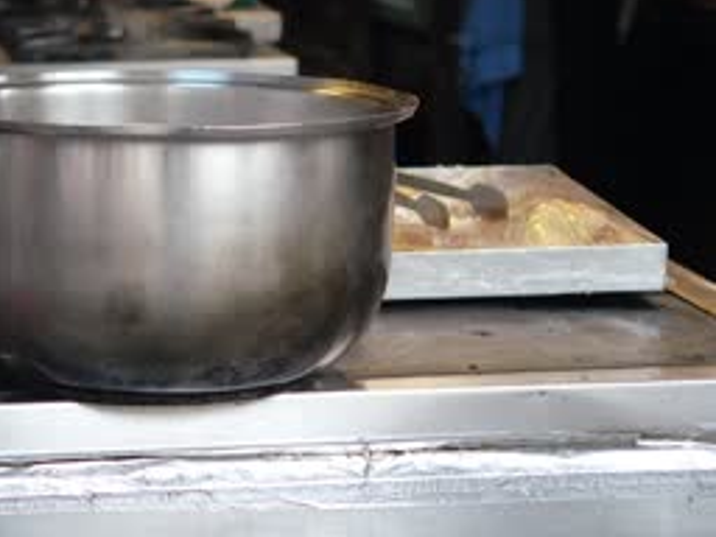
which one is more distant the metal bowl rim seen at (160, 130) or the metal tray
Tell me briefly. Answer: The metal tray, by depth.
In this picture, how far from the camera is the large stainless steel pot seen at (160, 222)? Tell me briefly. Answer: Roughly 2.11 m.
